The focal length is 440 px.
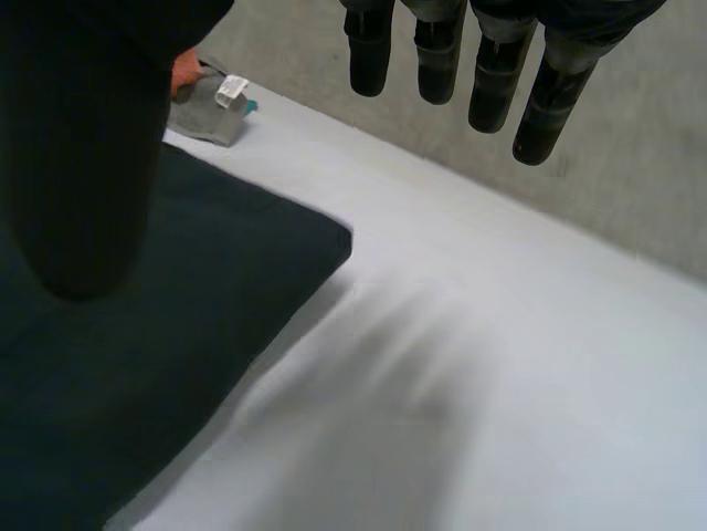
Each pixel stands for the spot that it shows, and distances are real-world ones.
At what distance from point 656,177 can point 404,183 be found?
0.330 metres

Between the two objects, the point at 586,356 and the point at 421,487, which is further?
the point at 586,356

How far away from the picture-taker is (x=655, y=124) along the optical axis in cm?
54.6

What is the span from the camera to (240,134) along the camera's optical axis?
530mm

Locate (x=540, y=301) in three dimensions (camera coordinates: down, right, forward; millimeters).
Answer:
(34, 166, 377)

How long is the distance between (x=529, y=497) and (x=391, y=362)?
9.4 centimetres

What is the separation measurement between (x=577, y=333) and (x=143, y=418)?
0.319m

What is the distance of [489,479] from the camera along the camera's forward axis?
0.202 metres

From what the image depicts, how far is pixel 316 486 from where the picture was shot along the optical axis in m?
0.175

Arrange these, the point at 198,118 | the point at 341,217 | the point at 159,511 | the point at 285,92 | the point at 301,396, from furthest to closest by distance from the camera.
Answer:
1. the point at 285,92
2. the point at 198,118
3. the point at 341,217
4. the point at 301,396
5. the point at 159,511

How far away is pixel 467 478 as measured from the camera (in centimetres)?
19.9

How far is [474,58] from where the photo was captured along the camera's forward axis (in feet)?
2.071

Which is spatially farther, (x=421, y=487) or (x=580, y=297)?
(x=580, y=297)

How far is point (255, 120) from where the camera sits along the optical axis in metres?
0.609

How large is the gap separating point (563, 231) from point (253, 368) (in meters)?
0.515

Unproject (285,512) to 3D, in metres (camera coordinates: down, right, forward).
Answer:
(0.094, -0.024, 0.162)

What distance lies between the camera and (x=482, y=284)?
371 mm

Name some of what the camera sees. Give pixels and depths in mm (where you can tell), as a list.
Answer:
- white tag (227, 93): 484 mm
- cloth (145, 344)
